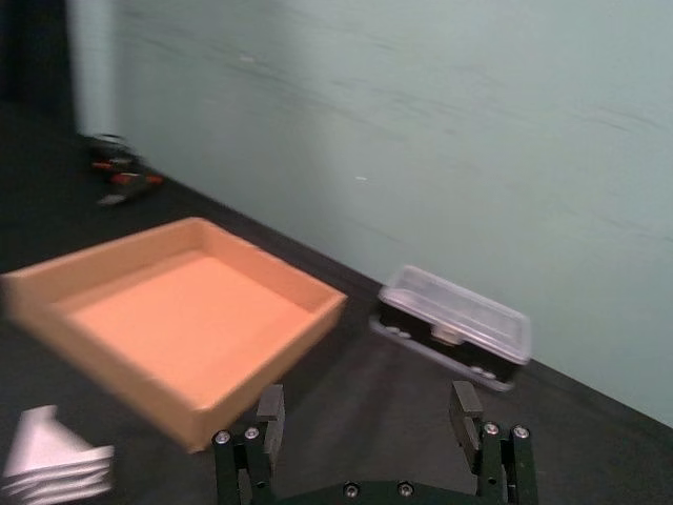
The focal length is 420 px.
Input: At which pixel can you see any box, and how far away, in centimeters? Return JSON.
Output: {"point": [178, 315], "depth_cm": 38.6}
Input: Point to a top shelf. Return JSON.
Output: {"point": null}
